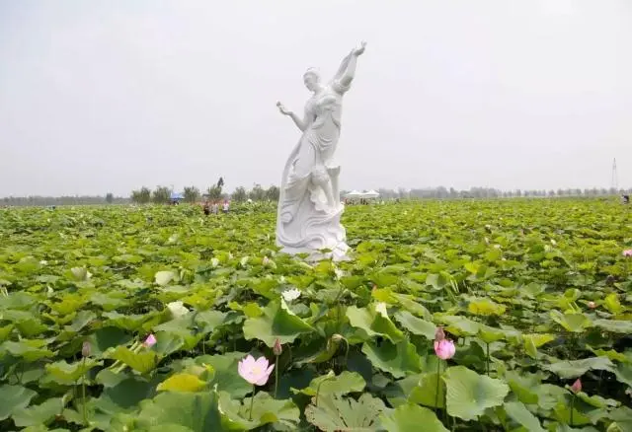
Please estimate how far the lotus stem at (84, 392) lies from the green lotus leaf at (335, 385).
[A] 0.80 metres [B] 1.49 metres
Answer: B
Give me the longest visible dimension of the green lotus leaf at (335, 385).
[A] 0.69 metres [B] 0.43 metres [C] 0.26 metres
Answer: B
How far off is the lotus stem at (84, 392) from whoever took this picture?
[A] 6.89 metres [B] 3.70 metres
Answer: B
